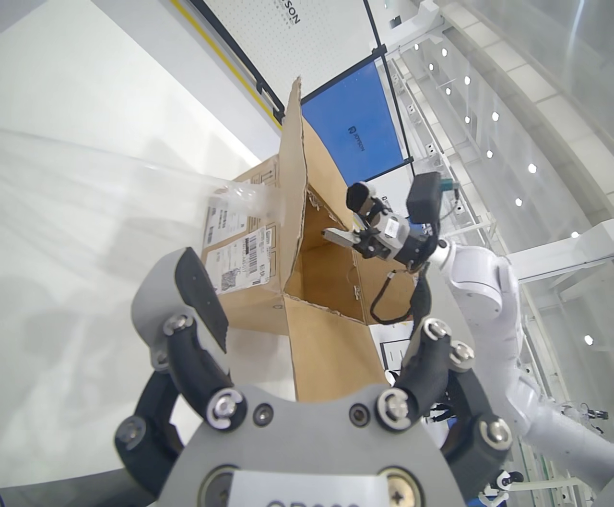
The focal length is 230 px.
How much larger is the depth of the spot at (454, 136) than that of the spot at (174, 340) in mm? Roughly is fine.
5727
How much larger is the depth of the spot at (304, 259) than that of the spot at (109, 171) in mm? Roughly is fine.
347
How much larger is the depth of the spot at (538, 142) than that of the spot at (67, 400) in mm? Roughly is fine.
3856
